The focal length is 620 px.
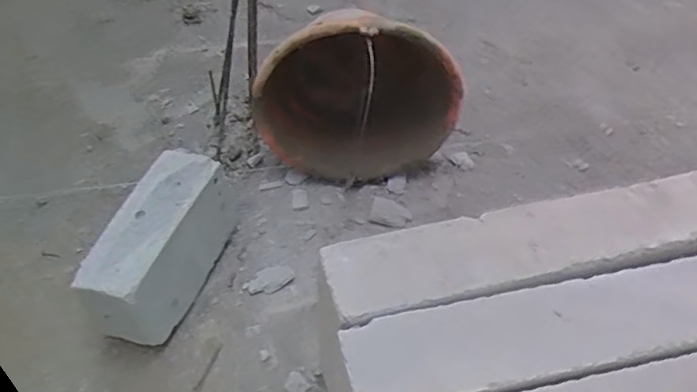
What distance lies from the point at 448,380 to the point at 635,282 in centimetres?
18.8

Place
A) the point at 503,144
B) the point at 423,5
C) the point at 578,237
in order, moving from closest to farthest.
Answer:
the point at 578,237 → the point at 503,144 → the point at 423,5

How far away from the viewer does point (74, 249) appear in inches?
29.96

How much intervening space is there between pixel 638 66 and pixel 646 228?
0.647 metres

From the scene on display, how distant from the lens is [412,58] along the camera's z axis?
906 millimetres

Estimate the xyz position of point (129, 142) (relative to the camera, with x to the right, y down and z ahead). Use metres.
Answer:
(-0.311, -0.076, 0.886)

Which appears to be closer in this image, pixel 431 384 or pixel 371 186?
pixel 431 384

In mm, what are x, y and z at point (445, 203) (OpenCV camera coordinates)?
(133, 10, 858)

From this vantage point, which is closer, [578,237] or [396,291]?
[396,291]

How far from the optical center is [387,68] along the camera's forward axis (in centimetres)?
89.0

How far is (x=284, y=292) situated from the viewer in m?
0.728

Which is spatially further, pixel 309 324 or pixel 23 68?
pixel 23 68

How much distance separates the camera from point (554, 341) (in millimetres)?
472

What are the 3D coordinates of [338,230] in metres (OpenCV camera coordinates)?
(-0.013, 0.044, 0.801)

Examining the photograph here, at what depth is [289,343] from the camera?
683 mm

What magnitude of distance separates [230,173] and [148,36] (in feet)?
1.206

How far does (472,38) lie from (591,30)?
0.767ft

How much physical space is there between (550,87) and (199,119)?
57.6 cm

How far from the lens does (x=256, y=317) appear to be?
702mm

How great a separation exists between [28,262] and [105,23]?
513mm

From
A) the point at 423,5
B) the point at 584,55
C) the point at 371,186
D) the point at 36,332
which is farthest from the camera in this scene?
the point at 423,5

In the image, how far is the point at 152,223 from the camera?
0.651 meters

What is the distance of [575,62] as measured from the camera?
1.103m
